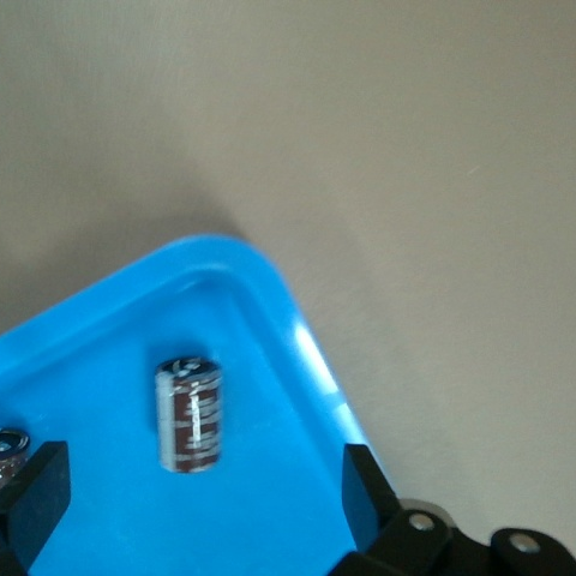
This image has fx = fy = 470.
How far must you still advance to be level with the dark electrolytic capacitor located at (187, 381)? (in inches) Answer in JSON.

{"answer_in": 1.6}

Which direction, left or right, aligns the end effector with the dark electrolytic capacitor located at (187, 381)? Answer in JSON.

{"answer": "left"}

